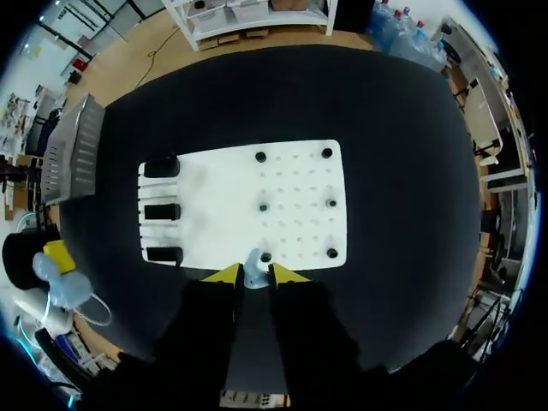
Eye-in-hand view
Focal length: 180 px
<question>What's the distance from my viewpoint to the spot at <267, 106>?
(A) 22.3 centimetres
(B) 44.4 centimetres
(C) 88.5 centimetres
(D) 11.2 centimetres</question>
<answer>A</answer>
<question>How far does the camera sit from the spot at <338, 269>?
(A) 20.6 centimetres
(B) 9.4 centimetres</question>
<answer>A</answer>
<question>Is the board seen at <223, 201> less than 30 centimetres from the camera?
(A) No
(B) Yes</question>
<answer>B</answer>
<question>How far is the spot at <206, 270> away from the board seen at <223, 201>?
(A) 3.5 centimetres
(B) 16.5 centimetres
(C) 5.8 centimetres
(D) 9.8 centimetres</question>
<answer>D</answer>
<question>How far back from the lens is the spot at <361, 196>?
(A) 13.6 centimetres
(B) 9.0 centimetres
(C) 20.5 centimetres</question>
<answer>C</answer>
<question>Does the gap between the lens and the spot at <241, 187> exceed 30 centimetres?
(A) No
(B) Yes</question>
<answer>A</answer>
